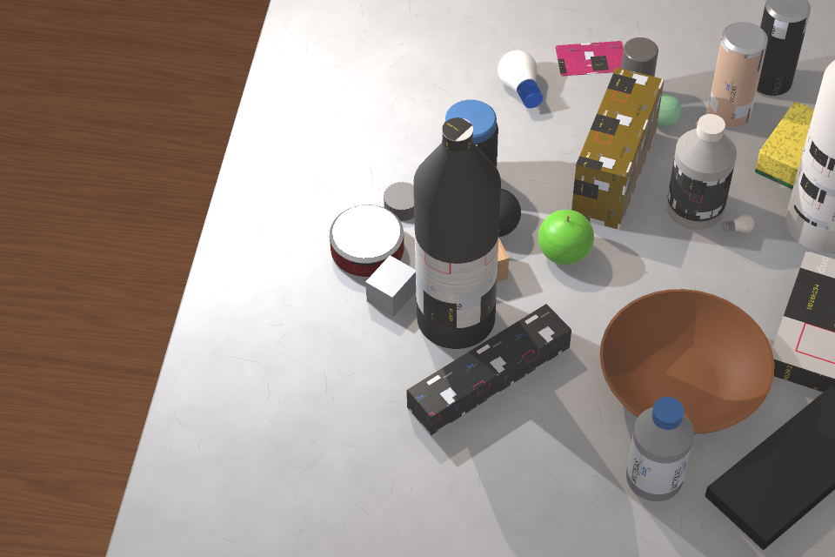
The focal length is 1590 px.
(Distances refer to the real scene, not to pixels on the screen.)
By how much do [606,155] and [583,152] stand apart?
27 mm

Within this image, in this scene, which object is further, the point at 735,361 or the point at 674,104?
the point at 674,104

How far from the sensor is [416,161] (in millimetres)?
1919

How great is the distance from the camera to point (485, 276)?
1.666 metres

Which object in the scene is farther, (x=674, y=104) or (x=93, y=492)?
(x=93, y=492)

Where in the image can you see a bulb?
[739,224]

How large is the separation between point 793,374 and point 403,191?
49.4 centimetres

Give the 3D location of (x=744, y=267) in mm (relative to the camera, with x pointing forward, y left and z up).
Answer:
(1815, -374, 12)

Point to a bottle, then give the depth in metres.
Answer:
[457, 239], 1.598 metres

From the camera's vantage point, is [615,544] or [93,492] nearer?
[615,544]

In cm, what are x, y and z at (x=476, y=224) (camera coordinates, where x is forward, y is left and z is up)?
(158.5, -5.9, 5.3)

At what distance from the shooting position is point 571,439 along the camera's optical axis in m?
1.681

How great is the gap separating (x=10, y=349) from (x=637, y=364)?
1523mm

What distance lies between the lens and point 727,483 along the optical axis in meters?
1.623

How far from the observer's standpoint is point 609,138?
5.934ft

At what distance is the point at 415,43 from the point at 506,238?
0.339 m

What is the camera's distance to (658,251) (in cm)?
183.0

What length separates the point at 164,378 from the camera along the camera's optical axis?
1.736 metres

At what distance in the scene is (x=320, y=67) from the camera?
6.615 ft
